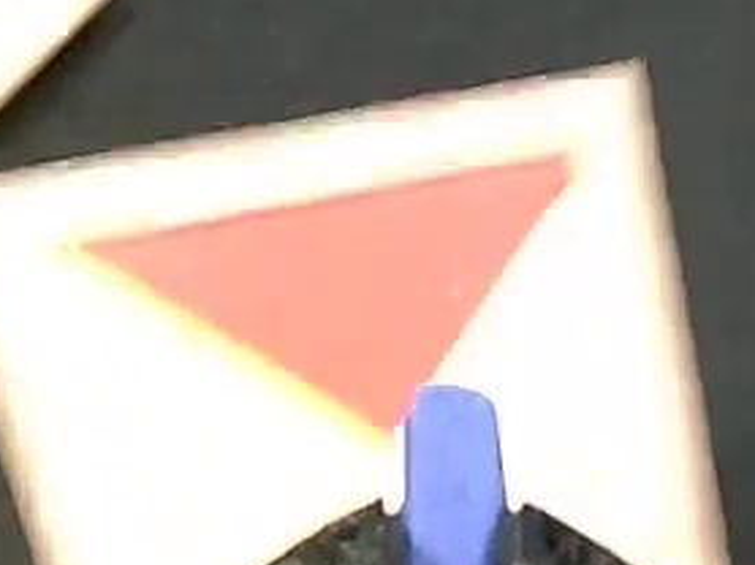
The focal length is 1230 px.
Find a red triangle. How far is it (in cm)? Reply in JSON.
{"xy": [357, 289], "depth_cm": 23.3}
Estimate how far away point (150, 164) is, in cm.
22.1
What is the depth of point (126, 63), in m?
0.218
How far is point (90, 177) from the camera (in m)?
0.219
